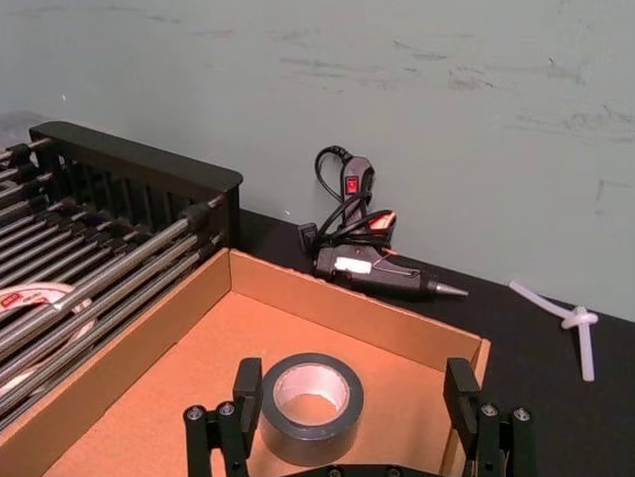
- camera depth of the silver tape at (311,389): 28 centimeters
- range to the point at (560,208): 33 centimeters
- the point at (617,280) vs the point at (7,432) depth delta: 12 centimeters
